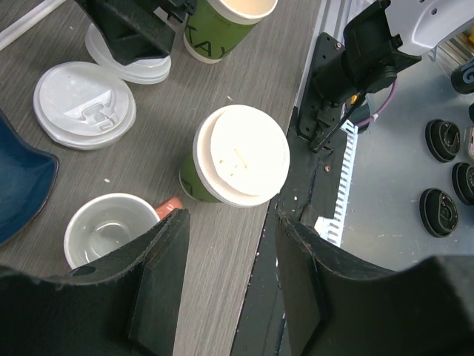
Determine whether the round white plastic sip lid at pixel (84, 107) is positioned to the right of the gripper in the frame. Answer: nope
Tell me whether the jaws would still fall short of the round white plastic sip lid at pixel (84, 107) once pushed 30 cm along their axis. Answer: nope
